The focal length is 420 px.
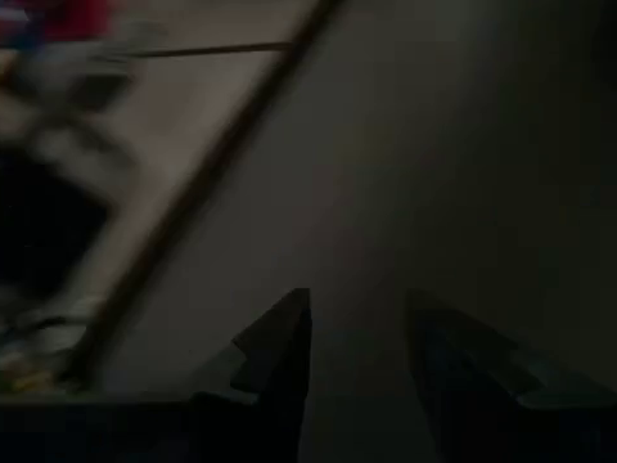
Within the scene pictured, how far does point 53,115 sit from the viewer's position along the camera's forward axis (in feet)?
7.988

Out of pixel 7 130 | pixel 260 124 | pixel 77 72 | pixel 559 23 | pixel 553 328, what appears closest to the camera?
pixel 553 328

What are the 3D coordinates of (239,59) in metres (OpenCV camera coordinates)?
(-0.406, -1.014, 2.469)

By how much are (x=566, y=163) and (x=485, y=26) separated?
0.192 m

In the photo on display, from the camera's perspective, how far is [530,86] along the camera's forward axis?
339 mm

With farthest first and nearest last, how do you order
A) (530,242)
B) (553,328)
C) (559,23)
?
(559,23) → (530,242) → (553,328)

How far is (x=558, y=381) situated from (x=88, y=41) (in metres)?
3.945

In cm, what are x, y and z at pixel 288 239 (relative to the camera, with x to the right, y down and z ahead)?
(-1.9, 0.8, 39.4)

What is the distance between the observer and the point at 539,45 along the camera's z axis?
357mm

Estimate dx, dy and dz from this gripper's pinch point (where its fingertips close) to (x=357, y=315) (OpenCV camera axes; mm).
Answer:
(26, 44, 206)

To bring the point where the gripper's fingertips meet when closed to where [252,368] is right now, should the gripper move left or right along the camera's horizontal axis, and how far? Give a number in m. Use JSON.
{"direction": "left", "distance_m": 0.021}

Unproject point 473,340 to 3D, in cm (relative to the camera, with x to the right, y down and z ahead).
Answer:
(3.0, 2.0, 7.5)

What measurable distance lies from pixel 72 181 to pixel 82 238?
316 mm

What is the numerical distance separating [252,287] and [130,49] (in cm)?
391.1

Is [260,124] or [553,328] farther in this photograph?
[260,124]

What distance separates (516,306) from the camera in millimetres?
259

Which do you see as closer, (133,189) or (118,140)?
(133,189)

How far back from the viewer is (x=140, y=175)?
2.396 m

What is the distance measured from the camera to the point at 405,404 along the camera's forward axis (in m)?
0.264

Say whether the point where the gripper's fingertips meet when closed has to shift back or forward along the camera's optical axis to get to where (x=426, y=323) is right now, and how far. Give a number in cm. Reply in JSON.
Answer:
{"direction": "back", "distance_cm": 2.2}

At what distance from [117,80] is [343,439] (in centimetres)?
377.2

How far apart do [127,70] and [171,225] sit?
11.364 ft

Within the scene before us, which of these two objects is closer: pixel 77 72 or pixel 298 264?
pixel 298 264

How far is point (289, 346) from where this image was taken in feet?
0.240

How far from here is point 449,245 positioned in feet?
1.003

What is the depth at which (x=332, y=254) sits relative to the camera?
35.8 cm

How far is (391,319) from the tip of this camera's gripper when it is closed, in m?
0.200
